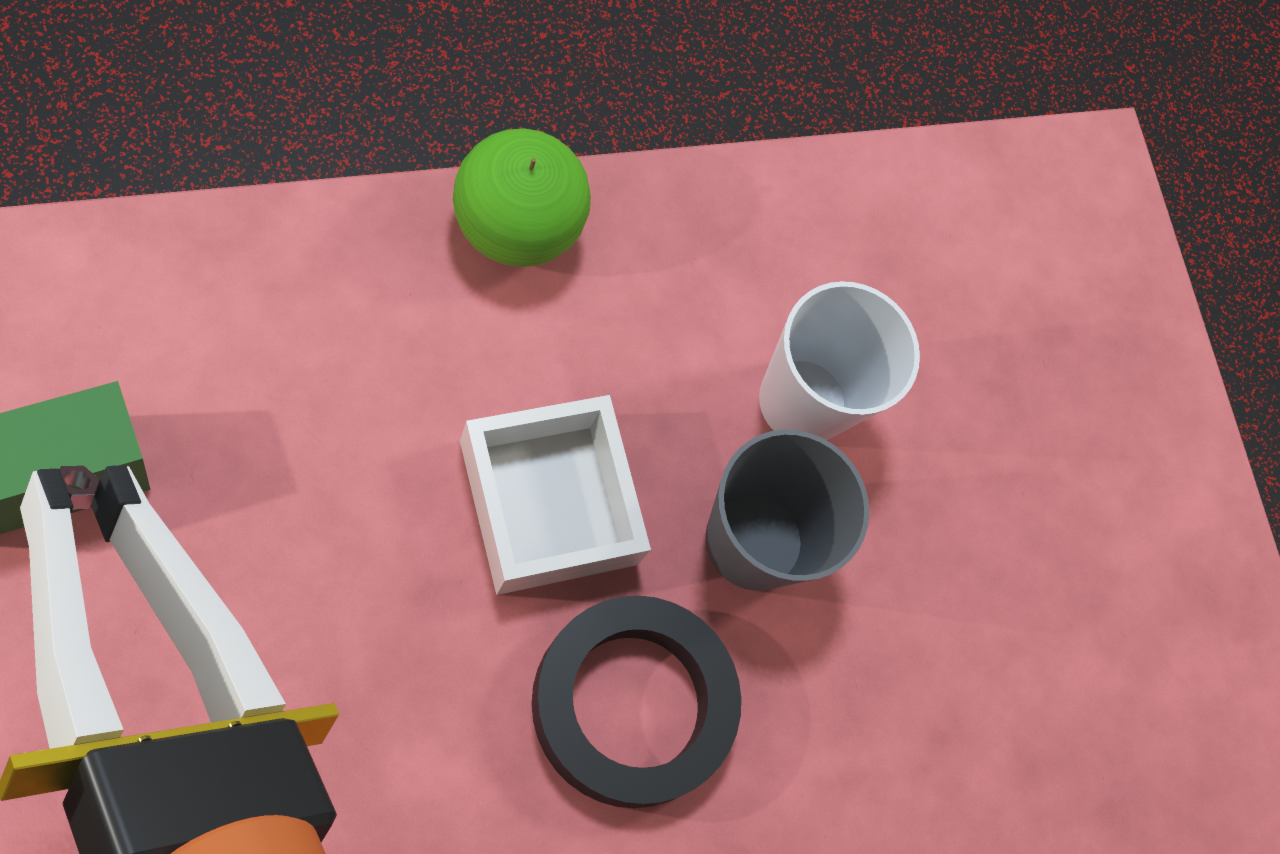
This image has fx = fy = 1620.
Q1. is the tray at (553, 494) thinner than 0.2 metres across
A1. Yes

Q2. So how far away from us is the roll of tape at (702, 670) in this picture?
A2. The roll of tape at (702, 670) appears at a camera distance of 0.902 metres.

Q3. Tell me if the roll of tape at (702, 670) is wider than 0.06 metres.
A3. Yes

